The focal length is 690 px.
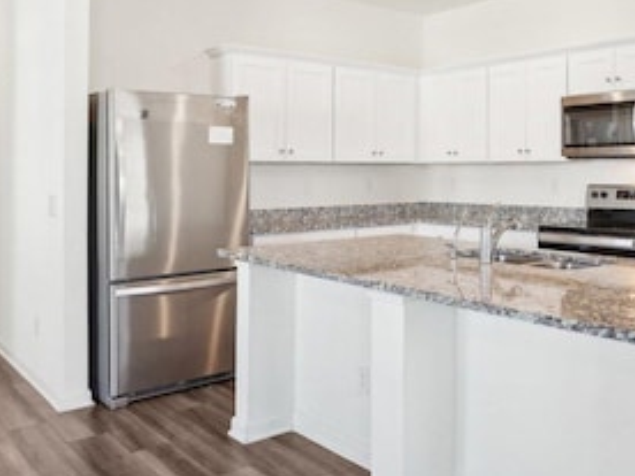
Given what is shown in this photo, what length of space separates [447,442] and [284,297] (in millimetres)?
1195

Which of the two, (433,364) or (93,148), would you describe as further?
(93,148)

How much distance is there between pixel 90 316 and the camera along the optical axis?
14.2ft

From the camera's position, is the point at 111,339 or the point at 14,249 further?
the point at 14,249

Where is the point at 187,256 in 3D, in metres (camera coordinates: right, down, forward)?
(-0.72, 0.09, 4.29)

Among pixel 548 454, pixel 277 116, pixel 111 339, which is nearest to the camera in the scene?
pixel 548 454

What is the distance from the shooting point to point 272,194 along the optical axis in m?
5.37

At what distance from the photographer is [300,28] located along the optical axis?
544 cm

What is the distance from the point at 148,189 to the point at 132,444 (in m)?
1.36

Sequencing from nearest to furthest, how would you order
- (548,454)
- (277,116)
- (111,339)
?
(548,454)
(111,339)
(277,116)

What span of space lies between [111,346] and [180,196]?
89cm

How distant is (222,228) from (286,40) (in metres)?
1.81

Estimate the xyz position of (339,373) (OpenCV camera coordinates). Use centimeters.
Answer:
(12, 60, 320)

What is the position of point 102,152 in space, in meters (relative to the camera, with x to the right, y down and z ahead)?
(-1.15, -0.49, 4.10)

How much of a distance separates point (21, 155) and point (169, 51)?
1.12 m

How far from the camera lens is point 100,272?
421cm

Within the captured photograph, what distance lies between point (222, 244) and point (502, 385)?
2.41 metres

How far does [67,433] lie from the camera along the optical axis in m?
3.79

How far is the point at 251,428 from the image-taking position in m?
3.47

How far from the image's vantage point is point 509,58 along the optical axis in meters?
4.87

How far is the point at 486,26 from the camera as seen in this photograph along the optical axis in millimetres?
5534

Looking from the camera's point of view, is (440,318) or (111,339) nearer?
(440,318)

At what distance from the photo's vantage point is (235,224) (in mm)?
4454
